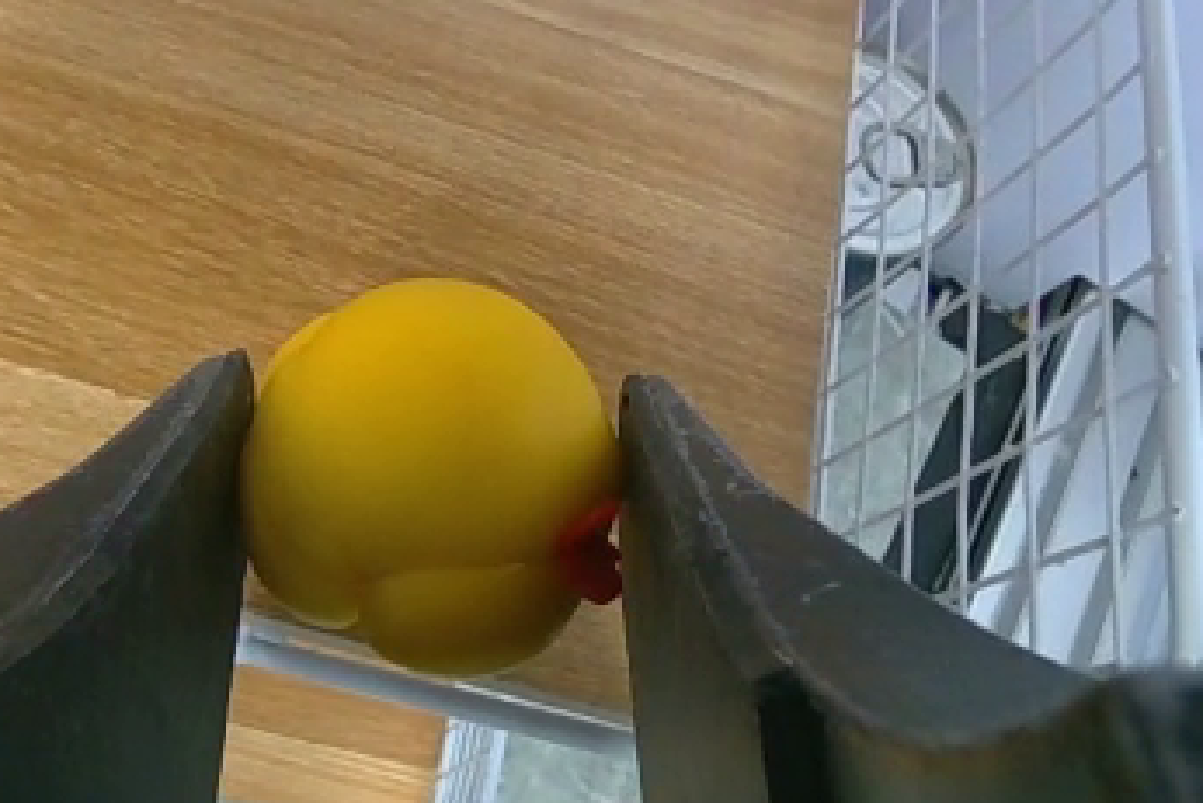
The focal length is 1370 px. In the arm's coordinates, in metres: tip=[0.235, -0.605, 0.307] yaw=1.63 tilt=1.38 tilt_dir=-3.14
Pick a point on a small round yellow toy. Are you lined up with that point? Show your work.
Small round yellow toy: at (429, 464)
Spot straight below the gripper: (445, 400)
Gap right in the image ≈ -0.004 m
Gap up in the image ≈ -0.012 m
Image right, in the arm's axes = (cos(yaw), sin(yaw)) = (cos(1.63), sin(1.63)) = (-0.059, 0.998)
Image up, in the arm's axes = (-sin(yaw), cos(yaw)) = (-0.998, -0.059)
Move = gap right × image right + gap up × image up = -0.004 × (-0.059, 0.998) + (-0.012) × (-0.998, -0.059) = (0.012, -0.003) m
Goal = tip + move = (0.235, -0.605) + (0.012, -0.003) = (0.247, -0.608) m
Distance to move = √(0.012² + (-0.003)²) = 0.012 m
Lined up (within 0.02 m)? 0.012 < 0.02, so yes
